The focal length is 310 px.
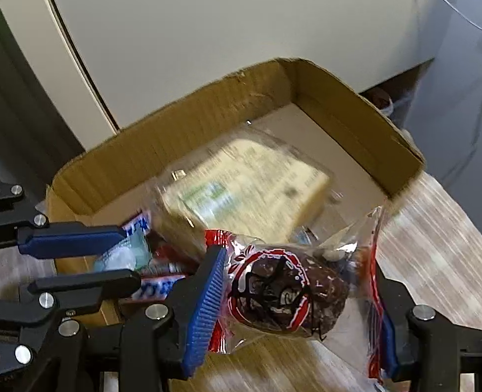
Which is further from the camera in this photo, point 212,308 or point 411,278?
point 411,278

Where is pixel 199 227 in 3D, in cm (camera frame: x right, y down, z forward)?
(-2.2, 1.7, 16.2)

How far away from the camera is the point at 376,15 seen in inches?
14.10

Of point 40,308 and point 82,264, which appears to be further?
point 82,264

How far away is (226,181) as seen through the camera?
0.185 m

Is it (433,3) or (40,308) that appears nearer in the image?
(40,308)

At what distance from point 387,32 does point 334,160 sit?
30.2 centimetres

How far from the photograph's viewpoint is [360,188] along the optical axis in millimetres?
244

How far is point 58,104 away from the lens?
0.789ft

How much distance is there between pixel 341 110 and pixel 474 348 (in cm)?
22.9

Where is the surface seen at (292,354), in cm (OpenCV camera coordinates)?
(3.2, 11.2, 19.3)

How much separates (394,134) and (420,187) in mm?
71

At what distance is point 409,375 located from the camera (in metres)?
0.059

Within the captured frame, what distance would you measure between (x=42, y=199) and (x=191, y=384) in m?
0.443

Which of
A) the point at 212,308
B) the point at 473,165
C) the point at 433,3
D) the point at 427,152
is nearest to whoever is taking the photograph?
the point at 212,308

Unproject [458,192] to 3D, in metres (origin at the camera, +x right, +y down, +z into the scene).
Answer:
(0.560, 0.000, 0.651)

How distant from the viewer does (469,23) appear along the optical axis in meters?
0.395

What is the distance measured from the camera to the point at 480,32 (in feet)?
1.257

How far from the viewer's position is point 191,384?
0.619 feet

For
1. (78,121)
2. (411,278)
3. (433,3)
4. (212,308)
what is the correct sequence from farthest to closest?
(433,3) → (78,121) → (411,278) → (212,308)

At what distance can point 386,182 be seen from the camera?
233 millimetres

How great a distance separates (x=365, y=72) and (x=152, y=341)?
50.9cm

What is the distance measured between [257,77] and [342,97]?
0.081 m
